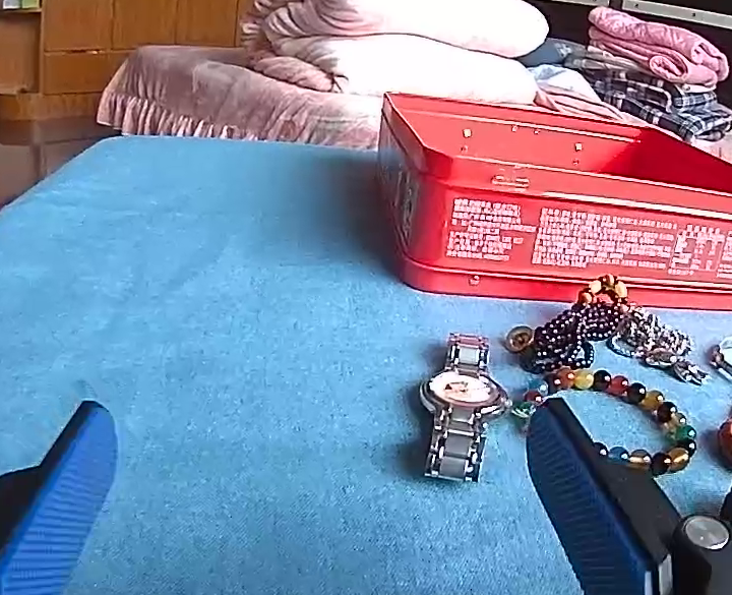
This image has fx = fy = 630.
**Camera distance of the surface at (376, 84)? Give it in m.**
Approximately 1.251 m.

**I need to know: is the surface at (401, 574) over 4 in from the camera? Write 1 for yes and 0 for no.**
1

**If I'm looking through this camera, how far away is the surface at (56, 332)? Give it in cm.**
Close to 22.4 cm.

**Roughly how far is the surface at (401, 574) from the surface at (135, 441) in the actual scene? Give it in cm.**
Around 8.8 cm.

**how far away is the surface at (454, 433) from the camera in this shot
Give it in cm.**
18.2 cm from the camera.

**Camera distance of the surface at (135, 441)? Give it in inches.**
Somewhere near 7.0 in.

